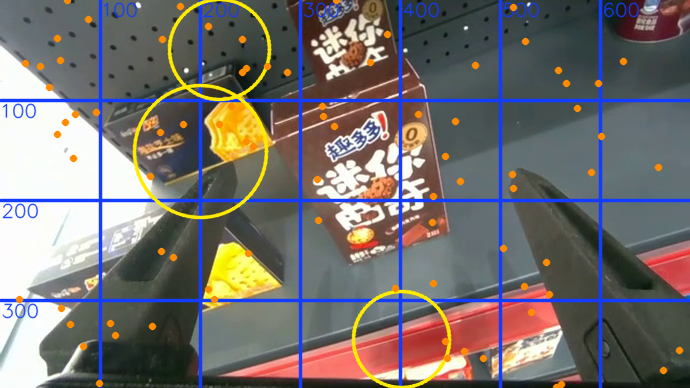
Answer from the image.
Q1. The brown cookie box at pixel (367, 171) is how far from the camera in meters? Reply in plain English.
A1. I'd estimate 0.226m.

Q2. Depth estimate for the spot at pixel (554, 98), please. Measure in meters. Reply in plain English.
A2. Maybe 0.368m.

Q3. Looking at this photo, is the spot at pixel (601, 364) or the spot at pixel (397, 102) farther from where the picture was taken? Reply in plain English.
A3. The farther one is the spot at pixel (397, 102).

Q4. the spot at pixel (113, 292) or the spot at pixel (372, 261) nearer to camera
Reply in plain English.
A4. The spot at pixel (113, 292) is nearer.

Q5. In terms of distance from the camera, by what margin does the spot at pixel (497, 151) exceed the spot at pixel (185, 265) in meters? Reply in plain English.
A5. It's 0.258m deeper.

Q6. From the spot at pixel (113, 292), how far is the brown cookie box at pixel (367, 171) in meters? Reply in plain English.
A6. About 0.168m.

